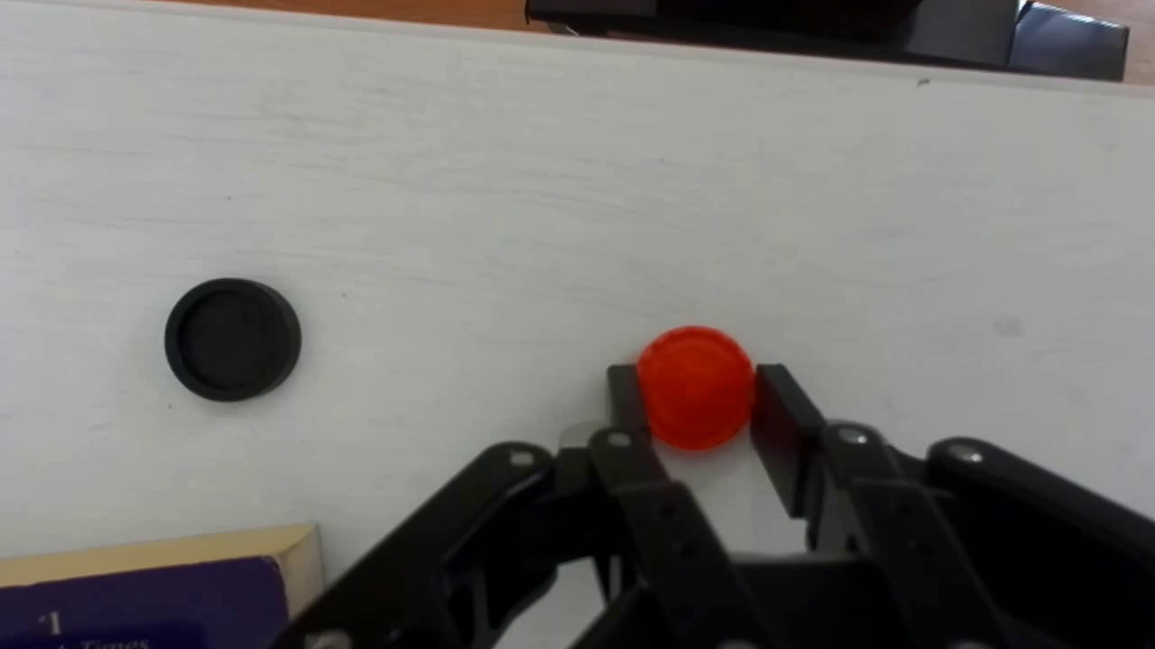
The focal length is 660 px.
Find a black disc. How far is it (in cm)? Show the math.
Position in the image: (235, 330)
Edges: (165, 339), (300, 339)
Apparent size = 300 - 165 = 135 px
True size ≈ 3.2 cm
Depth = focal length · true size / apparent size = 660 · 3.2 / 135 = 15.6 cm
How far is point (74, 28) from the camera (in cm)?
17.6
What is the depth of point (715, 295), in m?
0.176
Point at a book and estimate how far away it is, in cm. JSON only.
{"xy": [210, 591], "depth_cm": 14.4}
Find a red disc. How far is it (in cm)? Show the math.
Position in the image: (696, 370)
Edges: (685, 326), (712, 447)
Apparent size = √((712 - 685)² + (447 - 326)²) = 124 px
True size ≈ 3.2 cm
Depth = focal length · true size / apparent size = 660 · 3.2 / 124 = 17.0 cm
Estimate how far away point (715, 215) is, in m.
0.176
